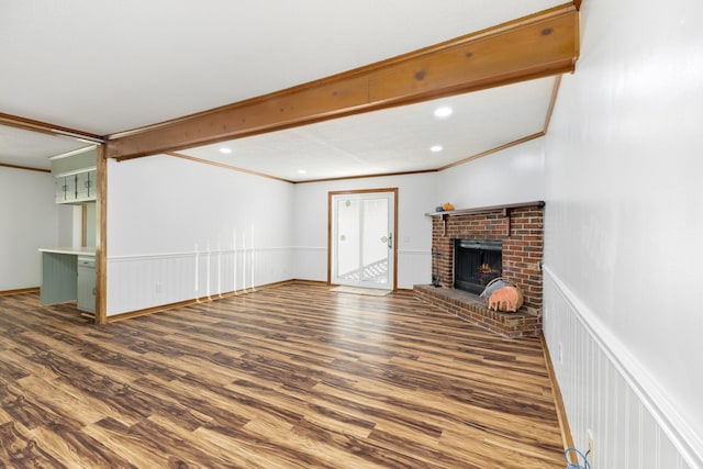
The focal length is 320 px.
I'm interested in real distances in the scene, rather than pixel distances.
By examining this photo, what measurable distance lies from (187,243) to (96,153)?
165cm

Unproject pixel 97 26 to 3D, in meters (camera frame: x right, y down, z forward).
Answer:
(-1.45, -1.19, 1.82)

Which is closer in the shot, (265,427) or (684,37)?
(684,37)

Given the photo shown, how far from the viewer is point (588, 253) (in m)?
1.43

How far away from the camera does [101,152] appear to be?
13.2 feet

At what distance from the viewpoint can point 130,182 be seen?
4293 mm

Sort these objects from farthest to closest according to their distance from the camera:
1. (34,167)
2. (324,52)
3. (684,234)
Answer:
(34,167)
(324,52)
(684,234)

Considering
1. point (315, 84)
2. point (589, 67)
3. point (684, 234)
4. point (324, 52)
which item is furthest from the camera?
point (315, 84)

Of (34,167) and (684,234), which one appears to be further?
(34,167)

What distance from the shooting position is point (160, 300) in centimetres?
468

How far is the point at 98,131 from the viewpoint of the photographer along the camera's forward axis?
3.78 m

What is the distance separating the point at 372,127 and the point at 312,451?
3.00 meters

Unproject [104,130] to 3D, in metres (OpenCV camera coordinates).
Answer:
(-2.88, -1.22, 3.73)

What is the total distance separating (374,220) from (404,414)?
4.67m

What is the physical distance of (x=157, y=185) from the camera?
15.1ft

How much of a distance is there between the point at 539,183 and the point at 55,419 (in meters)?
4.58

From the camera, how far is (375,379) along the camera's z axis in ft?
8.16

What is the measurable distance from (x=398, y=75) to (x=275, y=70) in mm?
882

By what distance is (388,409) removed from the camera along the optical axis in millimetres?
2076

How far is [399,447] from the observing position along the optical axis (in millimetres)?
1711

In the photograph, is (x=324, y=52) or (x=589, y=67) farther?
(x=324, y=52)

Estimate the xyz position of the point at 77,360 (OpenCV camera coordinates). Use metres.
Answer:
(-2.44, 1.12, 2.85)

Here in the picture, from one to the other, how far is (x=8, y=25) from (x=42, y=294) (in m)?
4.74
